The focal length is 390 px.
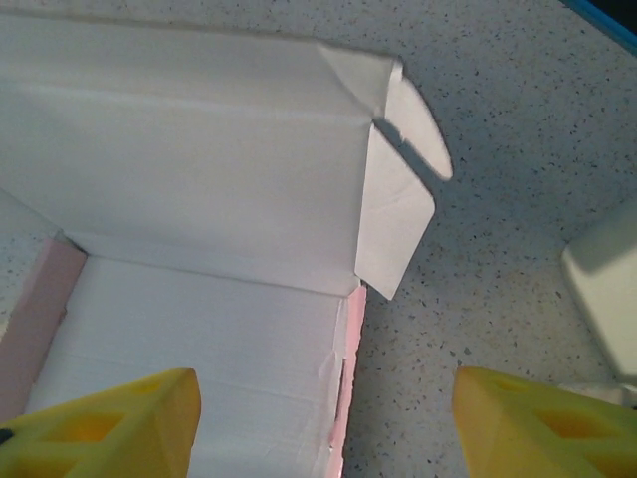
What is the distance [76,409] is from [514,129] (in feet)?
1.010

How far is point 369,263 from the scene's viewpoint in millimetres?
185

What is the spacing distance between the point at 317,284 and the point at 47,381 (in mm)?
186

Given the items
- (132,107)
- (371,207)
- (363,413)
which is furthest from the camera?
(363,413)

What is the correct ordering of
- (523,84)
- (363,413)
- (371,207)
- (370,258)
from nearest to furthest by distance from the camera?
(371,207), (370,258), (363,413), (523,84)

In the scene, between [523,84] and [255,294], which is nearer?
[255,294]

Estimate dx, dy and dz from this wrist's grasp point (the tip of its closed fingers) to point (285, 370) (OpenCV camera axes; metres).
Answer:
(-0.023, 0.045, 0.148)

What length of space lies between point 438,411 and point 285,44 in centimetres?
21.2

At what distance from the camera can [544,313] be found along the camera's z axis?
241mm

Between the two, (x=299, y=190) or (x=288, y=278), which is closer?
(x=299, y=190)

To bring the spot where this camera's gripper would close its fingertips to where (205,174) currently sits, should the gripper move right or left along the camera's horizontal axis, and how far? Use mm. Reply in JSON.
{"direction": "left", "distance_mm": 45}

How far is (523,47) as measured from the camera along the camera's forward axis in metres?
0.311

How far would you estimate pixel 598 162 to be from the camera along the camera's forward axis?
0.894 ft

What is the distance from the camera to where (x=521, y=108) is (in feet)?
0.957

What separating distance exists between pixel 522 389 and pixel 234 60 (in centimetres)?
10.4

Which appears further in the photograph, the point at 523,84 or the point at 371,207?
the point at 523,84

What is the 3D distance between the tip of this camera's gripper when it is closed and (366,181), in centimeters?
6.9

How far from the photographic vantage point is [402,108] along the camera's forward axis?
9.8 cm

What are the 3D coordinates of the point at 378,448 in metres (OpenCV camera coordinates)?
(0.034, 0.118, 0.223)

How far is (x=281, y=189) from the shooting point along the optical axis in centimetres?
14.9

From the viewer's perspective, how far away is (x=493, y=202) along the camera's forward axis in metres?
0.268

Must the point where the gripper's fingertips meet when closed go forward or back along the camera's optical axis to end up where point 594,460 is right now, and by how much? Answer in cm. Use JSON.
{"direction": "back", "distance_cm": 3.6}

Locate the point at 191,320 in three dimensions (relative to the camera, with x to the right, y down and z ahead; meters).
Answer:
(-0.085, 0.051, 0.256)

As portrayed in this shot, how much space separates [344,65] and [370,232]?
7.5 centimetres

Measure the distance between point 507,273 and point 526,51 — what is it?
18.8 cm

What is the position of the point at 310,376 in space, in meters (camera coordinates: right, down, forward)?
(-0.006, 0.082, 0.239)

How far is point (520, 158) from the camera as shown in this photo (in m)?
0.278
